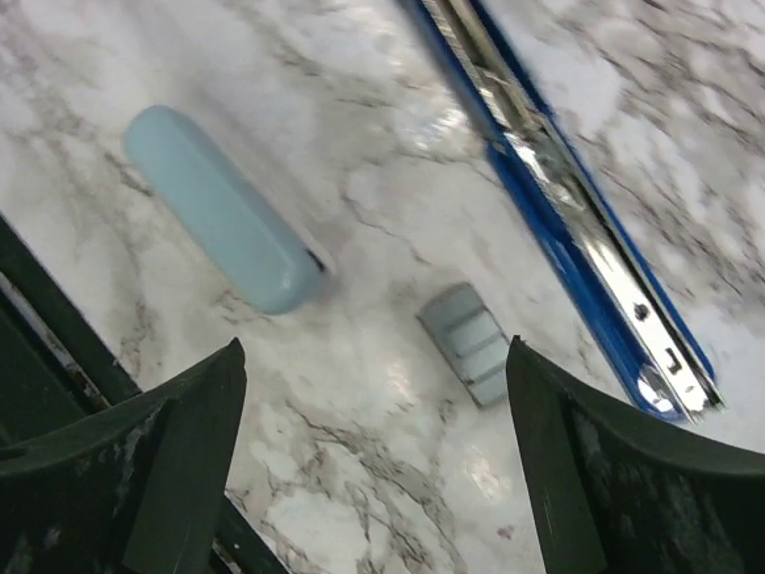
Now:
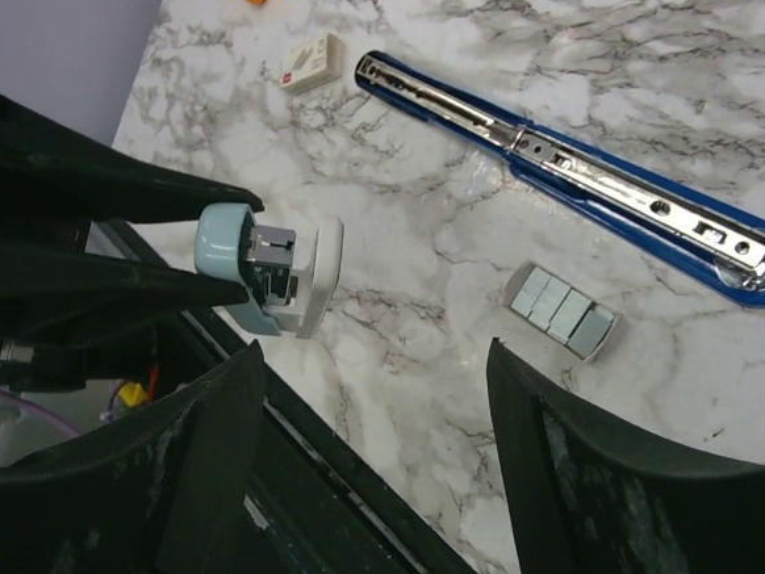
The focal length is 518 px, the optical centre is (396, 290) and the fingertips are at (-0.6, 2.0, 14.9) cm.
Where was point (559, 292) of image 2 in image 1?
[485, 330]
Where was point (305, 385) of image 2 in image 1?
[77, 279]
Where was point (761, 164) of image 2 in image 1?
[722, 289]
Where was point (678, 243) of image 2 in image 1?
[620, 329]
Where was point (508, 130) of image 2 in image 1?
[521, 107]
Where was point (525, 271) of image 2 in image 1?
[456, 287]
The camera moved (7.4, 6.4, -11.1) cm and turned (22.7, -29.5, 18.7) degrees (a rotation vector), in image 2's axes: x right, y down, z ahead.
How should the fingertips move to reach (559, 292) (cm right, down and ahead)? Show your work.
Match in image 1: (485, 330)
Lens distortion: small
Corrected for the turn = (485, 330) rotated by (-22.7, 29.5, -18.7) degrees = (911, 500)
Disparity in x = 911 - 559 = 352 px
Pixels from centre = 911 - 396 = 515 px
Depth = (focal length · move right - pixels from centre · move ahead) / disparity = (518 · 7.4 - 515 · (-11.1)) / 352 = (3833.2 - (-5716.5)) / 352 = 9549.7 / 352 = 27.1 cm
Right of the camera = (x - centre x) · depth / focal length = (559 - 396) · 27.1 / 518 = 8.5 cm
Down from the camera = (y - centre y) · depth / focal length = (292 - 290) · 27.1 / 518 = 0.1 cm
From the fingertips = (right, down, depth) - fingertips = (8.5, 0.1, 27.1) - (-0.6, 2.0, 14.9) = (9.1, -1.9, 12.2) cm
If I closed now, would that point be between the fingertips? no
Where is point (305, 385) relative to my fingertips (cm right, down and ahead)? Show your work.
Match in image 1: (77, 279)
Lens distortion: small
Corrected for the turn = (77, 279) rotated by (-22.7, 29.5, -18.7) degrees = (407, 538)
Disparity in y = 538 - 385 = 153 px
Pixels from centre = 538 - 290 = 248 px
Depth = (focal length · move down - pixels from centre · move ahead) / disparity = (518 · 6.4 - 248 · (-11.1)) / 153 = (3315.2 - (-2752.8)) / 153 = 6068 / 153 = 39.7 cm
Right of the camera = (x - centre x) · depth / focal length = (305 - 396) · 39.7 / 518 = -7.0 cm
Down from the camera = (y - centre y) · depth / focal length = (385 - 290) · 39.7 / 518 = 7.3 cm
From the fingertips = (right, down, depth) - fingertips = (-7.0, 7.3, 39.7) - (-0.6, 2.0, 14.9) = (-6.4, 5.3, 24.8) cm
If I closed now, would that point be between the fingertips? no
